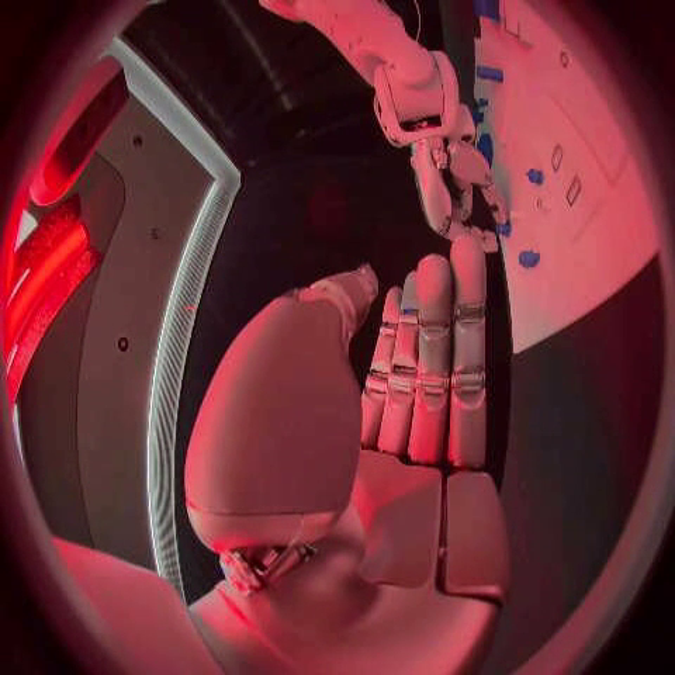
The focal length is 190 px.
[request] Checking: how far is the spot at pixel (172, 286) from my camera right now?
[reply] ~103.4 centimetres.
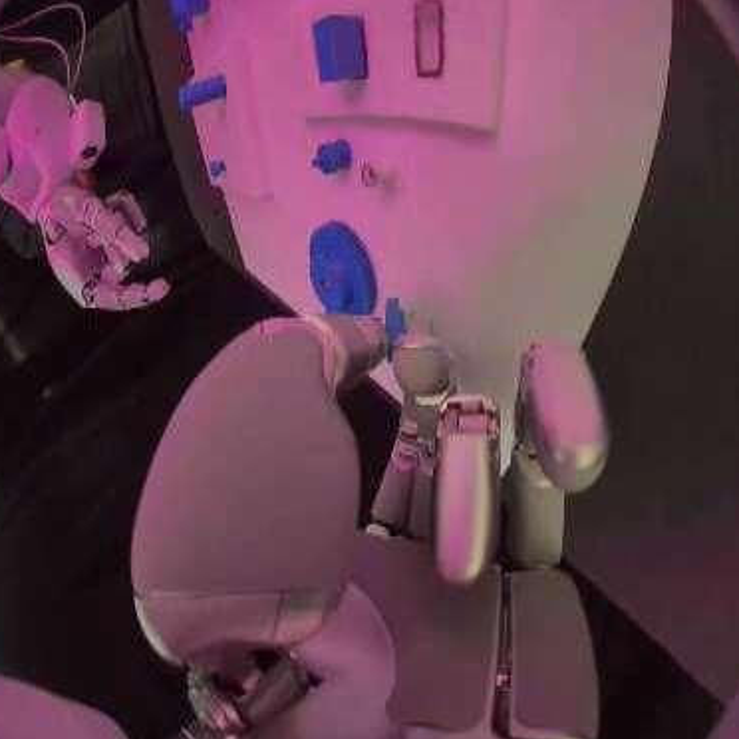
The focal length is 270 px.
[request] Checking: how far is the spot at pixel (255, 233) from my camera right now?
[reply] ~27.9 centimetres.
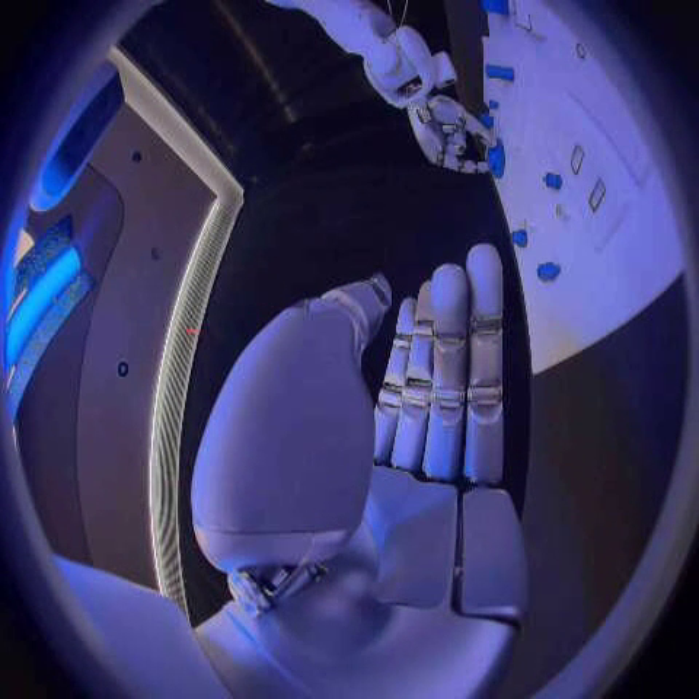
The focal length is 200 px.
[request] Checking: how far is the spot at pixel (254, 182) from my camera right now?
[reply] ~143.0 centimetres.
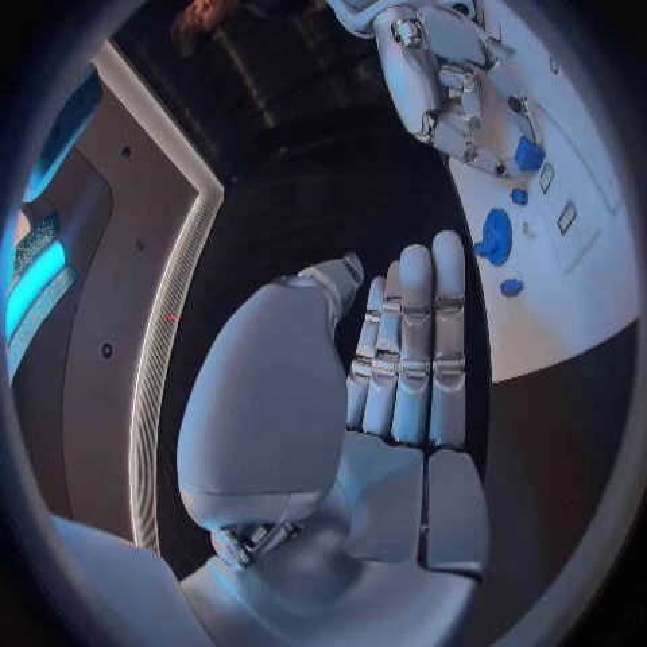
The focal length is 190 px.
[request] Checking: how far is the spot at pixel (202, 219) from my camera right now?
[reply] ~132.3 centimetres.
